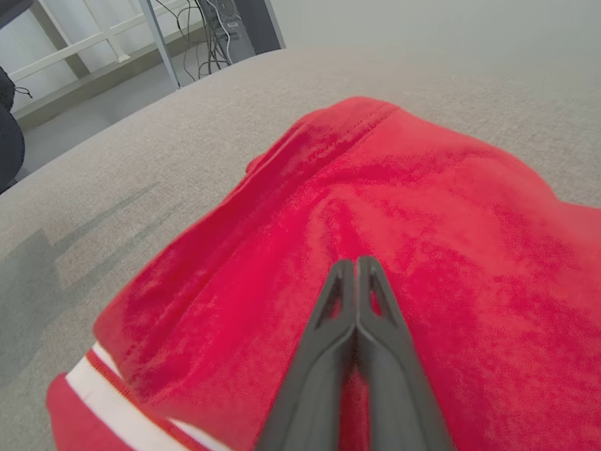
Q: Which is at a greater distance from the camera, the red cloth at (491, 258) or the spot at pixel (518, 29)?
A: The spot at pixel (518, 29)
